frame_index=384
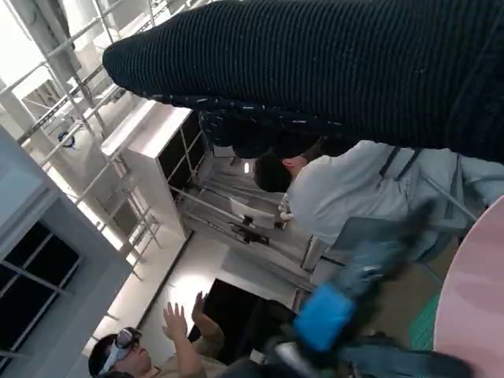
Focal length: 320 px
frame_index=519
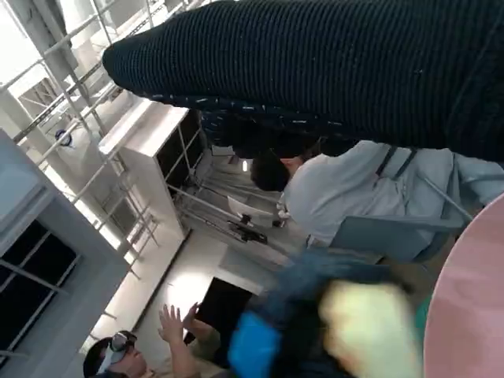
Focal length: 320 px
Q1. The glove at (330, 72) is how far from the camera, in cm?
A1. roughly 7.0 cm

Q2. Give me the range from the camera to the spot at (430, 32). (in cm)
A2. roughly 6.1 cm

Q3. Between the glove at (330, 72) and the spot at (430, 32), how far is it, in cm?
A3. roughly 2.0 cm

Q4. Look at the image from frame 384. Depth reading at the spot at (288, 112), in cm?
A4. roughly 8.2 cm

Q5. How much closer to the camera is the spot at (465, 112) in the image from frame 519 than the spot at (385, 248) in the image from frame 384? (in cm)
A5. 17.2 cm

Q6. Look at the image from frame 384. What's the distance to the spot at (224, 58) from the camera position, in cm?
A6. roughly 8.0 cm

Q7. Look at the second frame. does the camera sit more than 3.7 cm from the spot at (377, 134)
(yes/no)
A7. yes

